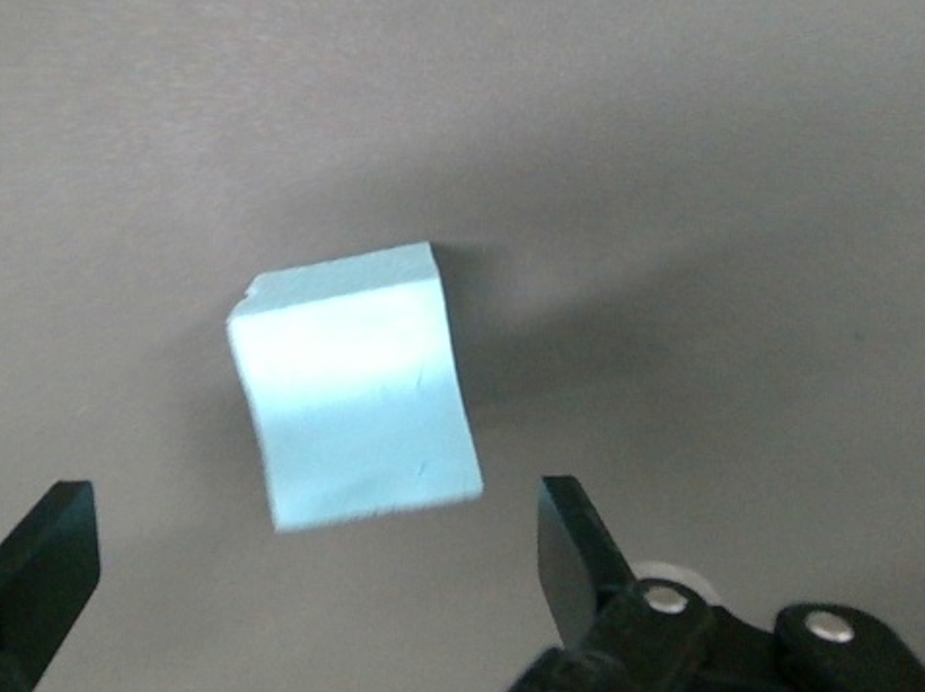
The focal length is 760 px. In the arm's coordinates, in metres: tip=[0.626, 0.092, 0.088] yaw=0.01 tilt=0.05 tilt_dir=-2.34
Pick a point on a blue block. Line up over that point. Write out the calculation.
Blue block: pixel (343, 350)
Spot straight below the gripper: (334, 457)
Offset right in the picture: about 0.003 m
Offset up in the picture: about 0.030 m
Picture right, in the arm's axes = (cos(yaw), sin(yaw)) = (cos(0.01), sin(0.01)) = (1.000, 0.010)
Picture up, in the arm's axes = (-sin(yaw), cos(yaw)) = (-0.010, 1.000)
Move = offset right * picture right + offset up * picture up = 0.003 * (1.000, 0.010) + 0.030 * (-0.010, 1.000) = (0.003, 0.030) m
Target = tip + move = (0.626, 0.092) + (0.003, 0.030) = (0.629, 0.122) m
Distance to move = sqrt(0.003^2 + 0.030^2) = 0.030 m
Lined up already (within 0.02 m)? 0.030 >= 0.02, so no
